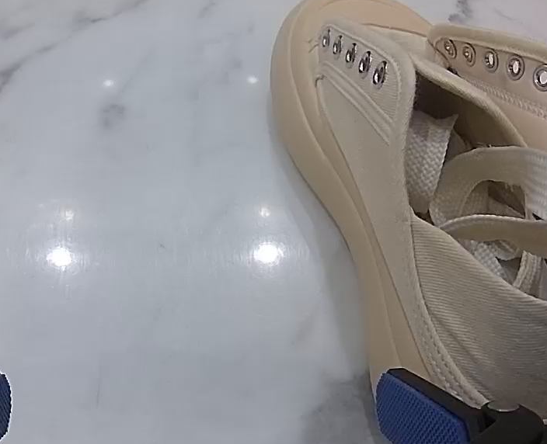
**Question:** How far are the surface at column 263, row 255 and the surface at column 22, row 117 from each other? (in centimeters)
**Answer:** approximately 16.1 cm

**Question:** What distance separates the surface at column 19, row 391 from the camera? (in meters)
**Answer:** approximately 0.202 m

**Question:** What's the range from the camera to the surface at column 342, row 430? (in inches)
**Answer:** approximately 7.9 in

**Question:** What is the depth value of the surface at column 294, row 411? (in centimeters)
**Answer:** approximately 20.5 cm

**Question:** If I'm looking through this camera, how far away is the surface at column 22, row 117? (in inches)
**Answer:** approximately 11.8 in

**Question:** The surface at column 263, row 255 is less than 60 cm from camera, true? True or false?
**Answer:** true

